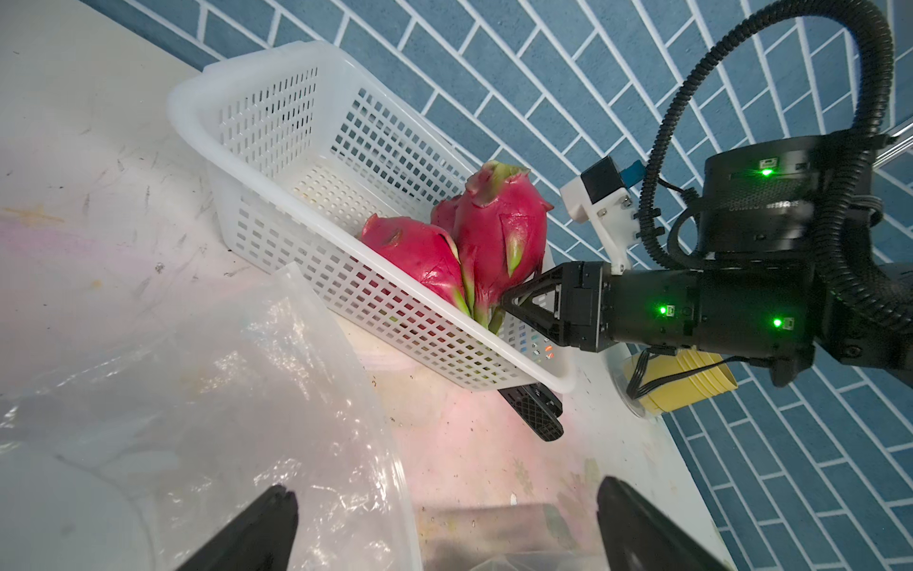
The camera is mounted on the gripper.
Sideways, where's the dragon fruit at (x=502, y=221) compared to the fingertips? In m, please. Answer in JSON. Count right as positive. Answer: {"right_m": 0.048}
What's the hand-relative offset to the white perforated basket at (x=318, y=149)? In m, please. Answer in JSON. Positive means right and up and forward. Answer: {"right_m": -0.153, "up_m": 0.072, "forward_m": 0.358}
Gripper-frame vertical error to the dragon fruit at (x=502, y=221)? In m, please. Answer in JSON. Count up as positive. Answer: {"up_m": 0.025}
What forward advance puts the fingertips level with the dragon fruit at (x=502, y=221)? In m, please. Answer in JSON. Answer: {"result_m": 0.212}
